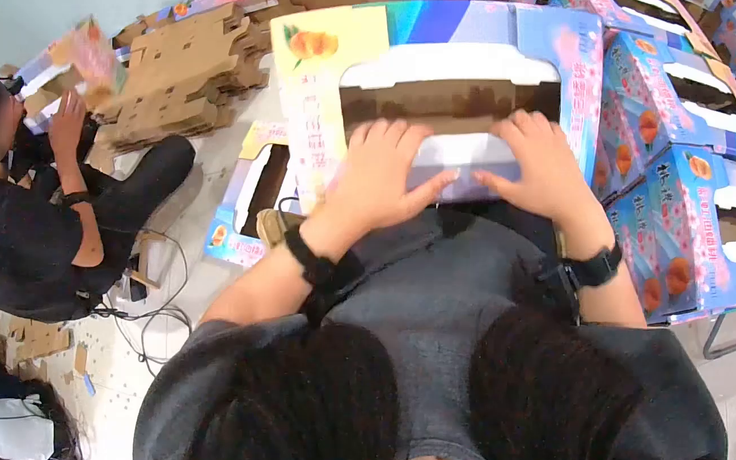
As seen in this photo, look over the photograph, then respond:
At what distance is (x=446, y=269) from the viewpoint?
400mm

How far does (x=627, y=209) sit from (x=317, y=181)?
560 mm

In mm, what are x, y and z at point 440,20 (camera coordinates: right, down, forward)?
(77, -227, 321)

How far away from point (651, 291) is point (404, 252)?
435 millimetres

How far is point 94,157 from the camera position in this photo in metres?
1.14

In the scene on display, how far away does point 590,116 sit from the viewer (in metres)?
0.36

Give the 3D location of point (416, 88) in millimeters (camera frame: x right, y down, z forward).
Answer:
(64, -189, 435)

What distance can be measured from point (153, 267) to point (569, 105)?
1186 millimetres

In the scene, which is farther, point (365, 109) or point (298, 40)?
point (365, 109)

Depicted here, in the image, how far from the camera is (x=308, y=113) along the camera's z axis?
1.236 ft

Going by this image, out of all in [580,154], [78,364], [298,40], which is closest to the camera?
[298,40]

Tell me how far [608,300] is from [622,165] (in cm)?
37.5

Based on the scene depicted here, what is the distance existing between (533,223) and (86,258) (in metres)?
0.82

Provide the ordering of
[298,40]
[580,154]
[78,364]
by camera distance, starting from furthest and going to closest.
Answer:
[78,364] → [580,154] → [298,40]

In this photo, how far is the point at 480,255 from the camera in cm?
41.8

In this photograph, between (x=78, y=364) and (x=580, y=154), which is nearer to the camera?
(x=580, y=154)

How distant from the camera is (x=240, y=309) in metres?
0.35

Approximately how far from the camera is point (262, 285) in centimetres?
35.2

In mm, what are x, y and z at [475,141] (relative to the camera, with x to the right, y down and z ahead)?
(131, -108, 401)

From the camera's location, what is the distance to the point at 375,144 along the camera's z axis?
371 millimetres

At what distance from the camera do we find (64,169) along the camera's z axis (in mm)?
564

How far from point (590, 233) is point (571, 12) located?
0.845 feet
